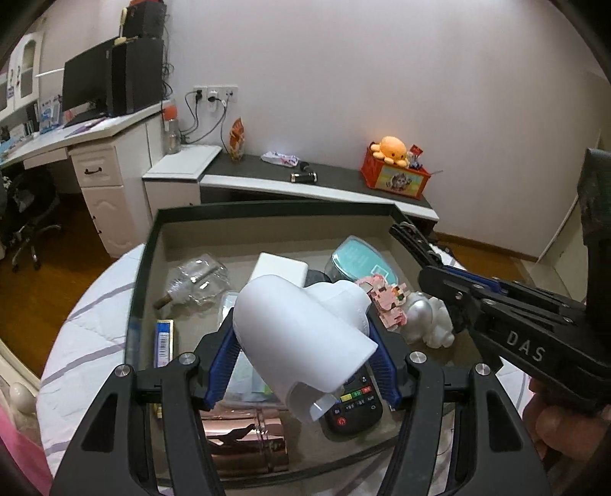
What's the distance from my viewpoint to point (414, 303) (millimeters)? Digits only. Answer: 184
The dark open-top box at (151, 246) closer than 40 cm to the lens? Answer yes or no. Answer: yes
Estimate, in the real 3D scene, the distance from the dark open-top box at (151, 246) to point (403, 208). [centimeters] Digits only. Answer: 109.7
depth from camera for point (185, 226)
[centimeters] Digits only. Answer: 22.2
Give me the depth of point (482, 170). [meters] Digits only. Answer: 1.215
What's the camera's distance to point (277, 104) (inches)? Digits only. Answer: 40.7
